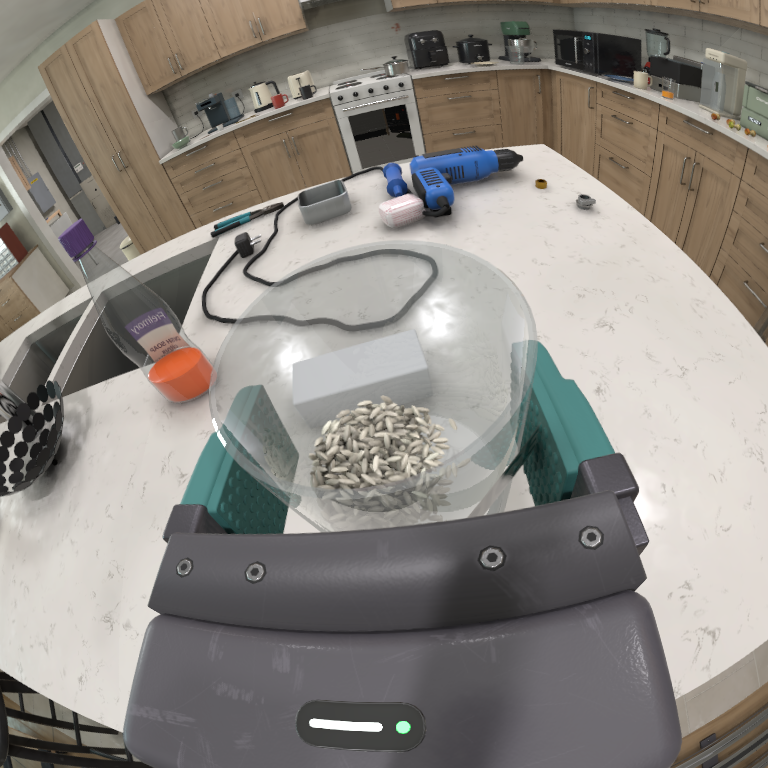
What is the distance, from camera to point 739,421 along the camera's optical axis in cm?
24.5

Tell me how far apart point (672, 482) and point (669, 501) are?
17 millimetres

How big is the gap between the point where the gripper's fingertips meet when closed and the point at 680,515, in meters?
0.266

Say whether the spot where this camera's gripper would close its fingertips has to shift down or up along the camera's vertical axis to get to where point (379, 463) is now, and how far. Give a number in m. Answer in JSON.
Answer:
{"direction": "down", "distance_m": 0.026}

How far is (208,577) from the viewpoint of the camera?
6.2cm

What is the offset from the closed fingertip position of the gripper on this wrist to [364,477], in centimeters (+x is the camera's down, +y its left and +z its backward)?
(3.1, 1.1, -2.0)

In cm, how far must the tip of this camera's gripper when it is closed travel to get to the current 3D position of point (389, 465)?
4.6

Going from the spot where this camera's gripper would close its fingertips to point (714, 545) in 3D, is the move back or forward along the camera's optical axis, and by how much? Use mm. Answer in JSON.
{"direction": "forward", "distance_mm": 65}

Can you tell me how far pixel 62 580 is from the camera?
285mm

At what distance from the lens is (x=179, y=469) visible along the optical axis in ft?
1.152

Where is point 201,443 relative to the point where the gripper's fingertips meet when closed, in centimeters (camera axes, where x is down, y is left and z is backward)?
(5.6, 19.8, -23.5)

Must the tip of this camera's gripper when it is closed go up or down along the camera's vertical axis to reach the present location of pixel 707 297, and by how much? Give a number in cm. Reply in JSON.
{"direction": "up", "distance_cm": 11.6}

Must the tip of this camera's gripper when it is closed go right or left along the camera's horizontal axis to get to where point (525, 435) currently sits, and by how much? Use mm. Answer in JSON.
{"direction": "right", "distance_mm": 41}

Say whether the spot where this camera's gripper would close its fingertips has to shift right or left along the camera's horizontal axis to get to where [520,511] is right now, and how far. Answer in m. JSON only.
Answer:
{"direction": "right", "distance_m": 0.022}

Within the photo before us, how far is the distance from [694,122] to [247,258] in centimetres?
189.1

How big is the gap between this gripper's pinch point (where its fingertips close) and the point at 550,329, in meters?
0.293

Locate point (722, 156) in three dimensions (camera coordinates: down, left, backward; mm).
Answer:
(-947, -1408, -902)

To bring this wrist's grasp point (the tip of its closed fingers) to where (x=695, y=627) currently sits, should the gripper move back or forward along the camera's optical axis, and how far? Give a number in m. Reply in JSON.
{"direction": "forward", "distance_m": 0.034}

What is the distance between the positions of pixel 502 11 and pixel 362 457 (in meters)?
3.596

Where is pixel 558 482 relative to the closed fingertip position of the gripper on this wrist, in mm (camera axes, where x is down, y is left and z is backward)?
(15, -37, 53)
